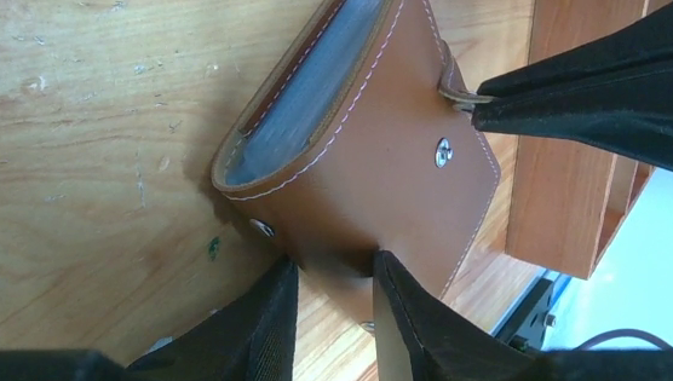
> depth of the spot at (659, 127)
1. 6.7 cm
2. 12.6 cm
2.
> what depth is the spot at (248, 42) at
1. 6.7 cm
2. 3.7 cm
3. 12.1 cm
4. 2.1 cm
3.
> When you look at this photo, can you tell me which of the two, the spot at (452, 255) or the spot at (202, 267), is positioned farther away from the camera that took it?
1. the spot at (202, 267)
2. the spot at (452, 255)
2.
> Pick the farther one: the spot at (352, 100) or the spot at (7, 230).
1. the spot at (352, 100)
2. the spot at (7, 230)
1.
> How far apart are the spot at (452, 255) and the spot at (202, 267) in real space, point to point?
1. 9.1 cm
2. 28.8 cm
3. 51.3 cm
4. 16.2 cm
1.
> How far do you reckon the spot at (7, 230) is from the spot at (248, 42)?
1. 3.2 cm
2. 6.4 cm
2.
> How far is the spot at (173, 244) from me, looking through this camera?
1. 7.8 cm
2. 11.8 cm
2.
